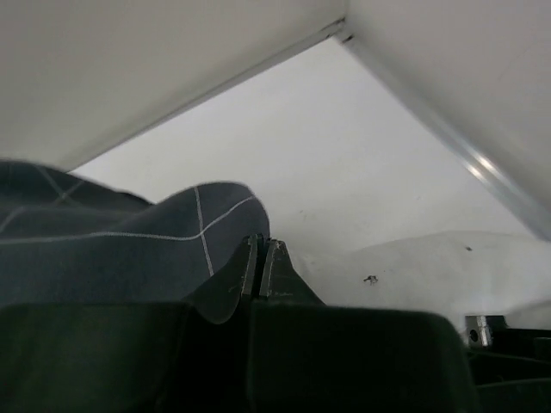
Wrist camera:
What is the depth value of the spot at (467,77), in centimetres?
It's about 58.6 centimetres away.
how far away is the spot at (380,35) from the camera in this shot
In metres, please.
The camera is 0.696 metres from the spot at (380,35).
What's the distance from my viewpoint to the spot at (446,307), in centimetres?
43.9 centimetres or so.
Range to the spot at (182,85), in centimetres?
It's about 59.8 centimetres away.
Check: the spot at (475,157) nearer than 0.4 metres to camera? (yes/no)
no
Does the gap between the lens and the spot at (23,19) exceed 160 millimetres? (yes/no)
yes
